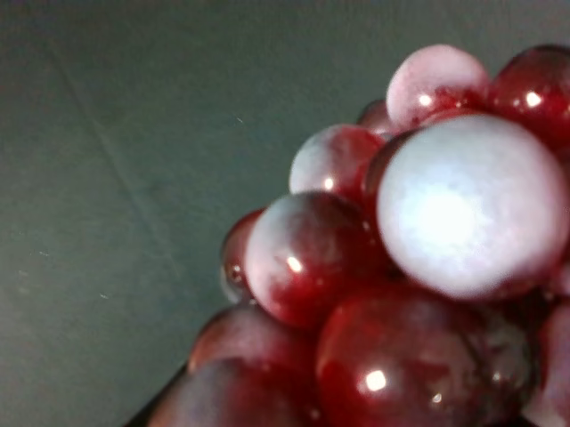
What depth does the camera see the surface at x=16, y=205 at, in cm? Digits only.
36.3
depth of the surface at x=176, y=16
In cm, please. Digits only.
32.6
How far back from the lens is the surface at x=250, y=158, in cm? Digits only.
32.1
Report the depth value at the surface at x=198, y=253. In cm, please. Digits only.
33.4
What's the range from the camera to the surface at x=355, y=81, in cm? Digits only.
30.2
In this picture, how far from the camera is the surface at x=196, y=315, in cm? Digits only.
33.7
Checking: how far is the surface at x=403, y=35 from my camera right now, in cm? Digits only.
29.5
